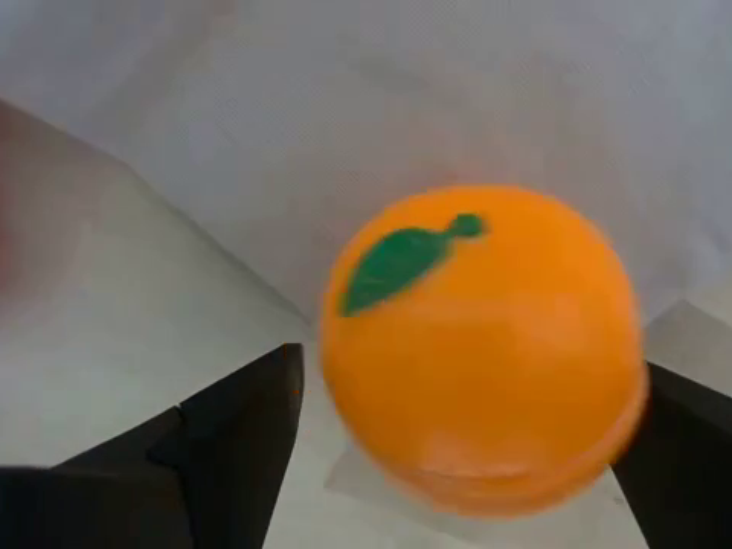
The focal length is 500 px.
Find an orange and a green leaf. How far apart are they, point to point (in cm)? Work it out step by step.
Orange: at (485, 366), depth ≈ 7.4 cm
Green leaf: at (410, 250), depth ≈ 7.7 cm
Gap across the image ≈ 2.1 cm
Depth gap = 7.7 - 7.4 = 0.3 cm
Straight-line distance = sqrt(gap across the image^2 + depth gap^2) = sqrt(2.1^2 + 0.3^2) = 2.1 cm
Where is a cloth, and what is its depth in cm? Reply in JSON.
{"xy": [688, 113], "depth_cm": 9.6}
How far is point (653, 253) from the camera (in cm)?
10.8
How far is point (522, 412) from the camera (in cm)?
7.3
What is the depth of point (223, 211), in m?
0.103
